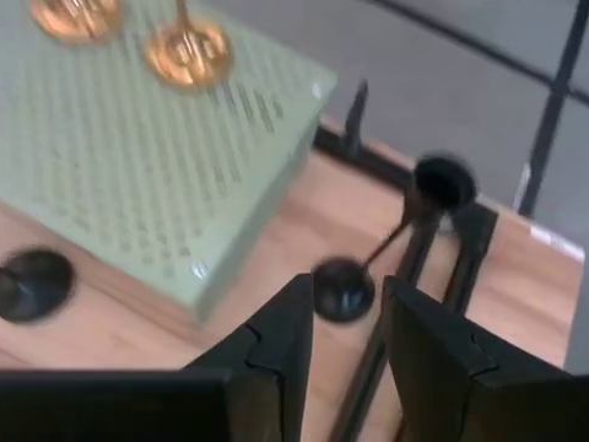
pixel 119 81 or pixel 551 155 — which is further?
pixel 551 155

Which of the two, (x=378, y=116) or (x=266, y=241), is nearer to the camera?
(x=266, y=241)

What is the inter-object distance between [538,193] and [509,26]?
2.727 feet

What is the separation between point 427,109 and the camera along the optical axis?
57.45 inches

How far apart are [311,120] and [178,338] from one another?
0.226 meters

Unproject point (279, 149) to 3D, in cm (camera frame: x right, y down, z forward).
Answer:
(-1.0, -5.1, 28.3)

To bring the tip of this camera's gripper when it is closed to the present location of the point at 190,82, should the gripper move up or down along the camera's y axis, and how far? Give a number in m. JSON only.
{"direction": "up", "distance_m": 0.118}

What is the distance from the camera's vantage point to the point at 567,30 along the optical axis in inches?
67.93

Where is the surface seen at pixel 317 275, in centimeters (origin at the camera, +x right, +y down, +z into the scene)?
(2.3, 5.4, 39.4)

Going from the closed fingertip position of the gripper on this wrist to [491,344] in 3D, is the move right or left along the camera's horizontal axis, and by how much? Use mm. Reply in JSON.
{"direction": "right", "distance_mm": 18}

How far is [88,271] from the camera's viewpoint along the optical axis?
1.238 feet

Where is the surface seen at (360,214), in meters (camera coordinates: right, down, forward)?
(0.072, -0.007, 0.434)

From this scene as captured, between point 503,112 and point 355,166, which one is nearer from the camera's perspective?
point 355,166

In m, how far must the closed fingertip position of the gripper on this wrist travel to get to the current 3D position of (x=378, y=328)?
0.292

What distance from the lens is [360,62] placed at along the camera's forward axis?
1.518 m

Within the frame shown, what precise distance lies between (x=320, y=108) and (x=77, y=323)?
0.282m

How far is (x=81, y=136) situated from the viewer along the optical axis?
269mm

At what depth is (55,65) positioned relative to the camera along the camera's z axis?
289 mm

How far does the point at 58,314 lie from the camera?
1.183 feet

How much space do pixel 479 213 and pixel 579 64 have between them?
5.685 feet

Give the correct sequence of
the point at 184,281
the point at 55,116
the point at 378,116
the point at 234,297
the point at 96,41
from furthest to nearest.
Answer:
the point at 378,116, the point at 234,297, the point at 96,41, the point at 55,116, the point at 184,281

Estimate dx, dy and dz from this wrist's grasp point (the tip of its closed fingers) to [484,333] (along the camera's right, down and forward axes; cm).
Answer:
(1.9, 0.1, -3.9)

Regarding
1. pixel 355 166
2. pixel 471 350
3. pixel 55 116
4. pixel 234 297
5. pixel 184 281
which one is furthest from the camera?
pixel 355 166

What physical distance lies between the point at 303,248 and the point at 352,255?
0.052m

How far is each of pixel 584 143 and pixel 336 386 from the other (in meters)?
1.604

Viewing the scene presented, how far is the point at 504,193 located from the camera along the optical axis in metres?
1.355

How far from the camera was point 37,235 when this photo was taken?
384 millimetres
